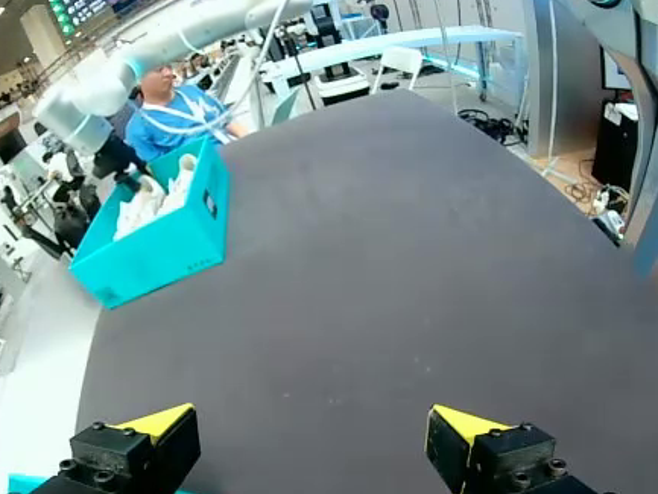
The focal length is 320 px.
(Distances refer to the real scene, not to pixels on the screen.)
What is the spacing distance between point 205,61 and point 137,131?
464.3cm

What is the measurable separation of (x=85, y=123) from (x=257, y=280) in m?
0.504

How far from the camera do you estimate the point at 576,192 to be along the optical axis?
1.564 meters

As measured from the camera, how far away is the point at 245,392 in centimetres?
36.8

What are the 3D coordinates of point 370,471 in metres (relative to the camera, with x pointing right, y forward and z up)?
(0.045, 0.266, -0.225)

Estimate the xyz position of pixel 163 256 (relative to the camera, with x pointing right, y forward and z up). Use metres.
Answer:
(-0.298, 0.526, -0.010)

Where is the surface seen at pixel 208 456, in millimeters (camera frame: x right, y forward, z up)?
(-145, 309, -250)

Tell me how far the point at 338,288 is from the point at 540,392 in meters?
0.306

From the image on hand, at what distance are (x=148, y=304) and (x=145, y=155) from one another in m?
1.017

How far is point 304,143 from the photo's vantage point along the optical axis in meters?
0.864

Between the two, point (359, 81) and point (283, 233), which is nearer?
point (283, 233)

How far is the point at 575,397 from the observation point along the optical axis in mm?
253

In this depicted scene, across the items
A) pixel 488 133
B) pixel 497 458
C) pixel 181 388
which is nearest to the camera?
pixel 497 458

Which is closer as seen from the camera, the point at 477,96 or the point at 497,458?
the point at 497,458

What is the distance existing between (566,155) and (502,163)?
1.957m

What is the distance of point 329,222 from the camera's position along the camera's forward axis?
57.5cm

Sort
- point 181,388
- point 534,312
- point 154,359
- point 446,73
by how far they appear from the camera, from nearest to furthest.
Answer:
point 534,312 → point 181,388 → point 154,359 → point 446,73

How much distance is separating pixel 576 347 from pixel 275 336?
40.0cm

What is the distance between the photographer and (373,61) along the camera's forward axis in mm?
4645

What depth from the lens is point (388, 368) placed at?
34.9cm

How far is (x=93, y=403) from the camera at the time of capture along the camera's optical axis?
40.1 cm

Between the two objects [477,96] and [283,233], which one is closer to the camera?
[283,233]

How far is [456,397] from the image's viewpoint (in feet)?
0.991
